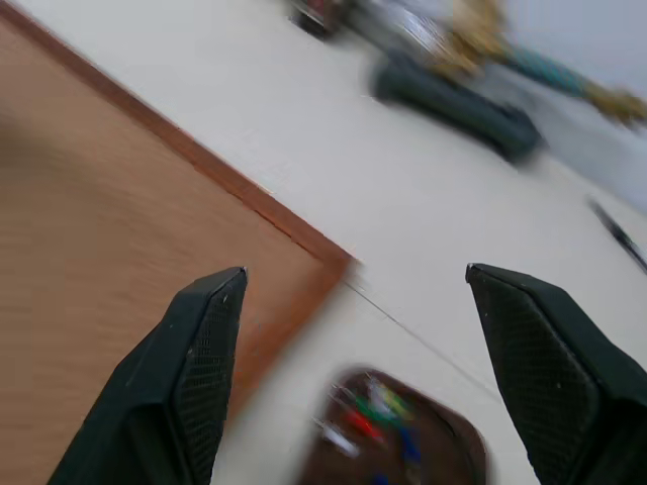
**Question:** Tell me the distance between the camera and the dark reddish-brown tray at 445,449.
**Answer:** 19.1 centimetres.

**Question:** How much farther than the point at 550,381 is the point at 296,295 from the camera?
**Answer:** 14.8 centimetres.

**Question:** Depth of the point at 183,219 from the viewer?
**Answer:** 22.6 centimetres.

**Question:** The point at 543,330 and the point at 367,316: which of them is farther from the lens?
**Answer:** The point at 367,316.

**Question:** What's the distance from my viewpoint to the point at 208,452?
**Answer:** 7.3 centimetres.

**Question:** How far are the point at 543,330 and the dark reddish-brown tray at 445,449 from each other?
**Answer:** 14.9 centimetres.

**Question:** How far into the scene is the point at 224,403, counting from the camera?
**Answer:** 8.4 centimetres.

**Question:** If I drew a straight line from the point at 367,316 to the point at 224,403, how long would it be?
**Answer:** 16.4 centimetres.

